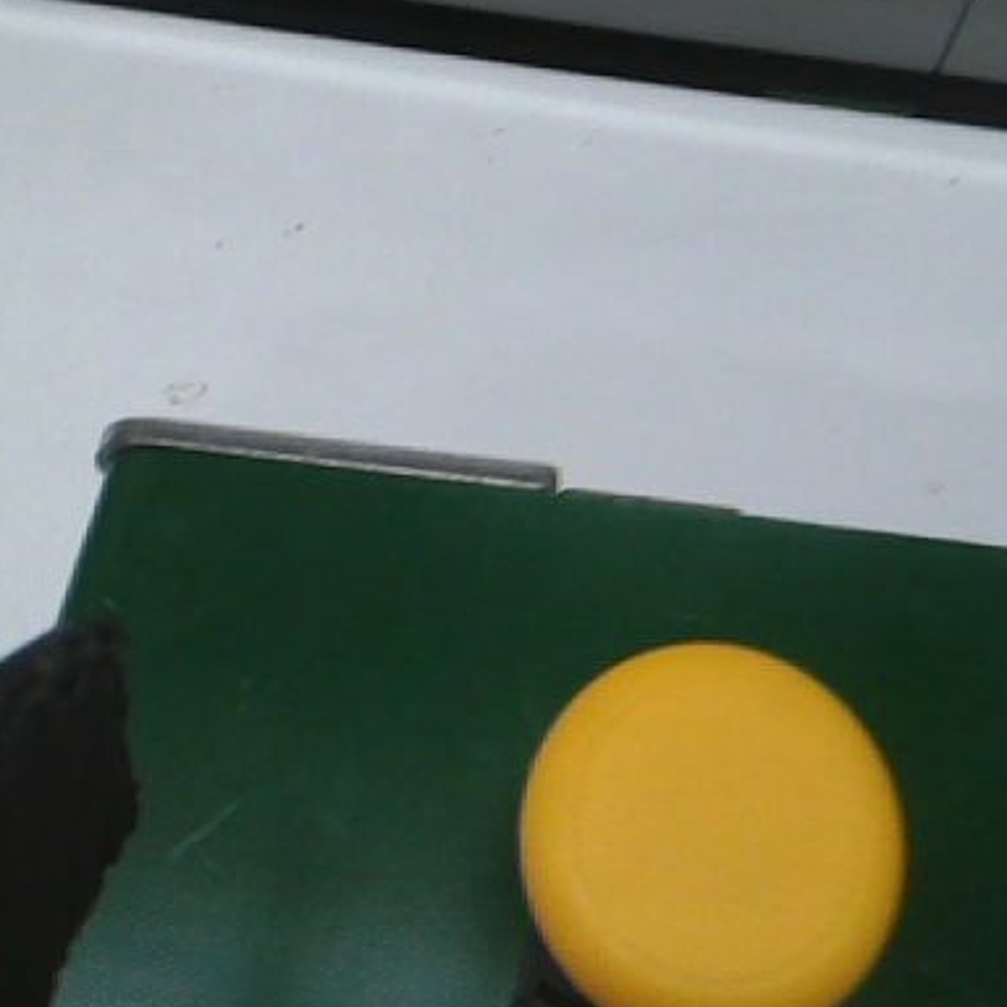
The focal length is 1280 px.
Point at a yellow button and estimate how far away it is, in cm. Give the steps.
Pixel: (711, 811)
Edge pixels: (569, 704), (853, 988)
Apparent size = sqrt((853 - 569)^2 + (988 - 704)^2) = 402 px
True size: about 4.2 cm
Distance from the camera = focal length * true size / apparent size = 1280 * 4.2 / 402 = 13.4 cm
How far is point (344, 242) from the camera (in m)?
0.329
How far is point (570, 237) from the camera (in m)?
0.335
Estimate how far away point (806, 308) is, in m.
0.331
